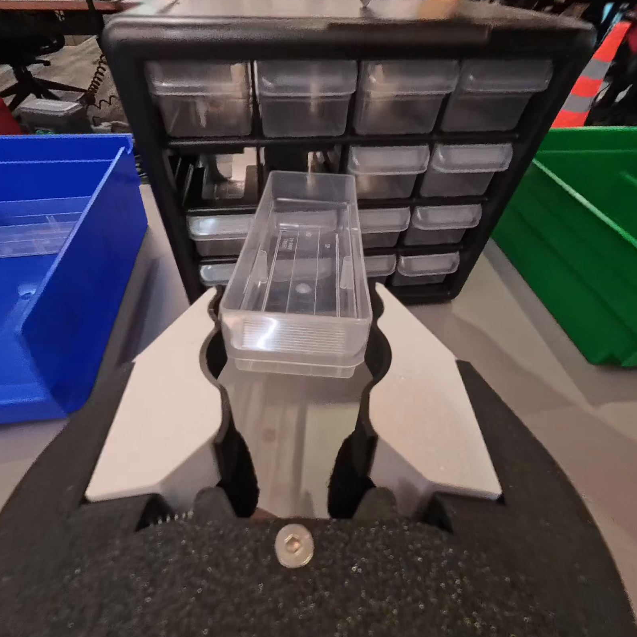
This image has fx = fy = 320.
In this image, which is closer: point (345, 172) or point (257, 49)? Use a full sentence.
Of point (345, 172) and point (257, 49), the one in front from the camera's view is point (257, 49).
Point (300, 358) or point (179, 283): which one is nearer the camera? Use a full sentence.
In this photo, of point (300, 358) and point (179, 283), the one closer to the camera is point (300, 358).
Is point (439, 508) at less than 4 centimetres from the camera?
nope
